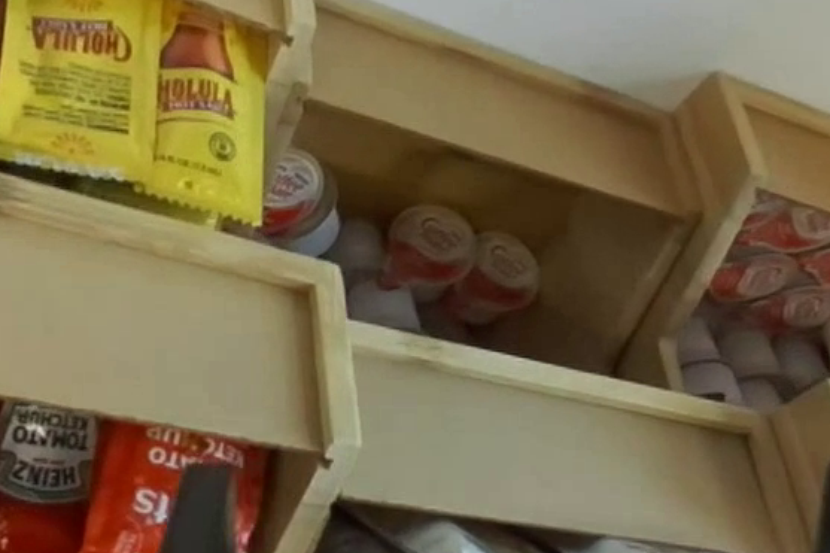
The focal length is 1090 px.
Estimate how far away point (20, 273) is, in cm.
21.7
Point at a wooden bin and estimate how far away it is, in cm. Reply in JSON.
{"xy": [775, 145], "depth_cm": 37.9}
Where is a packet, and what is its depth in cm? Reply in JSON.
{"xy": [73, 122], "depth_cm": 26.9}
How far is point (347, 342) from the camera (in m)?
0.246
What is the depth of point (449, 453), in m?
0.269
